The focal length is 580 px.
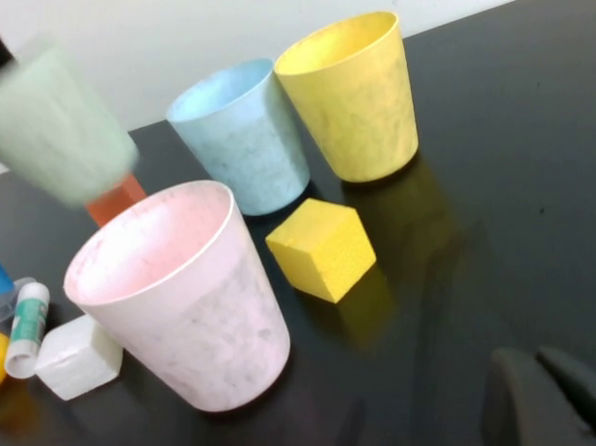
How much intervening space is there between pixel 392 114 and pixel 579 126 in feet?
0.346

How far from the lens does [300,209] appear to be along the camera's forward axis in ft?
1.033

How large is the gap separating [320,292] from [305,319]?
0.016m

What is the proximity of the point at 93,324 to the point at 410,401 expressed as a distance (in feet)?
0.591

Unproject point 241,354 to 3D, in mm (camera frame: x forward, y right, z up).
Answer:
(244, -24, -55)

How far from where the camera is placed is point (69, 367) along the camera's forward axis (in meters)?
0.308

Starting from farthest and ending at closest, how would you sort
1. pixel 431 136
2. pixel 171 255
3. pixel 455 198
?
pixel 431 136 → pixel 455 198 → pixel 171 255

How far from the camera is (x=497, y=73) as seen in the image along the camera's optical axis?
0.432 m

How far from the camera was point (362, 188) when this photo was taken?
1.235 ft

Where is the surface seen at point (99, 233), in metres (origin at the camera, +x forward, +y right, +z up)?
(0.267, -0.091, -0.005)

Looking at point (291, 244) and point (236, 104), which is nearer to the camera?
point (291, 244)

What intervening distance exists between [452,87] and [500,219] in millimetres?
174

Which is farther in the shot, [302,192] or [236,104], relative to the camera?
[302,192]

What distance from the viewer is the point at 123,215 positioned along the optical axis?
0.276 metres

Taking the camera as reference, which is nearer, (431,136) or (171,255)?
(171,255)

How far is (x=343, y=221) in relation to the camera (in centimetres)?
29.1

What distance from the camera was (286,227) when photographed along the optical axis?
306 millimetres

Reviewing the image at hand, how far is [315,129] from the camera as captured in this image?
364 mm

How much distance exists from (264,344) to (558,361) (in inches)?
6.39

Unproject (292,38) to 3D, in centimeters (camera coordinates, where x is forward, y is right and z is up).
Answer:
(60.9, -0.6, 19.2)

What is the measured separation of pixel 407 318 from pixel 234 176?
15.9cm

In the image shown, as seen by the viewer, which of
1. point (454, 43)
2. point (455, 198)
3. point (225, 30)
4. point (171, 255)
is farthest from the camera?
point (225, 30)

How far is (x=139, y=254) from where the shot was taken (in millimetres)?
276
